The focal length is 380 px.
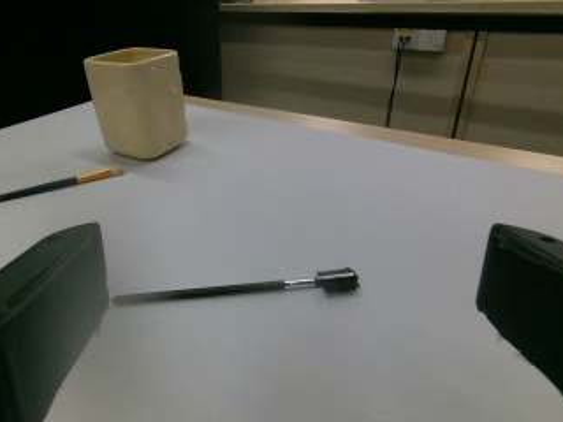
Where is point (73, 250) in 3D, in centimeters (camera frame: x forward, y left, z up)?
(7.3, 4.1, -0.8)

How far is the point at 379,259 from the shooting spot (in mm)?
282

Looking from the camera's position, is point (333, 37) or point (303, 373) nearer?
point (303, 373)

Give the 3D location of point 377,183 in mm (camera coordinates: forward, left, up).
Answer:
(379, -92, 27)

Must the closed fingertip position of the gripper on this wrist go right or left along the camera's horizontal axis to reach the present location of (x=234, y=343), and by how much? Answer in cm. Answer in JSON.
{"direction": "left", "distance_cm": 2.8}

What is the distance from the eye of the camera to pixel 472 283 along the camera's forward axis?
0.259 m

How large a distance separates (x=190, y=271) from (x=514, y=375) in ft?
0.656

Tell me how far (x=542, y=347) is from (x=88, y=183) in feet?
1.335

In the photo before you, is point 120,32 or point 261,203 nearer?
point 261,203

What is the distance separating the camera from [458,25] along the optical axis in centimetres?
95.9

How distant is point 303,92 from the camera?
5.361 feet

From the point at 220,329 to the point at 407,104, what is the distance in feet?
4.680

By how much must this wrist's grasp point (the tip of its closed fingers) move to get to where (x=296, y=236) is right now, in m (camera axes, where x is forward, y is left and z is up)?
(0.194, -0.010, -0.014)

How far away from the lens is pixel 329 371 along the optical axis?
203 mm

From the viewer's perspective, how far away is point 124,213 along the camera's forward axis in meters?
0.339

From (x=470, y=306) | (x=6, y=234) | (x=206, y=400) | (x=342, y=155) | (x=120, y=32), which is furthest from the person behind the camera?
(x=120, y=32)

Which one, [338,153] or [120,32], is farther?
[120,32]

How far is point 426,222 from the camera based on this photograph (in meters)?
0.321

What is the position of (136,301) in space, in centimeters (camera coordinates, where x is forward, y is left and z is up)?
(24.6, 9.6, -6.0)

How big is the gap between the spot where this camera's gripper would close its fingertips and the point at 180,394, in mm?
129

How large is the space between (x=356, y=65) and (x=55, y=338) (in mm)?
1564

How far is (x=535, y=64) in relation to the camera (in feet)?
4.091

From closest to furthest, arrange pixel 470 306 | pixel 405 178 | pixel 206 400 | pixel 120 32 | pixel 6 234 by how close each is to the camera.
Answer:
1. pixel 206 400
2. pixel 470 306
3. pixel 6 234
4. pixel 405 178
5. pixel 120 32

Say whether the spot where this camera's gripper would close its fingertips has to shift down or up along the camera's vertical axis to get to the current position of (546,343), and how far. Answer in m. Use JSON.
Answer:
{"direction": "down", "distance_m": 0.017}

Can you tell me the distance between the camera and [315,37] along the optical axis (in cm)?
150.0

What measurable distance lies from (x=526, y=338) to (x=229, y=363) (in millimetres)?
164

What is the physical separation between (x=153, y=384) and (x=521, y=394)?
0.183m
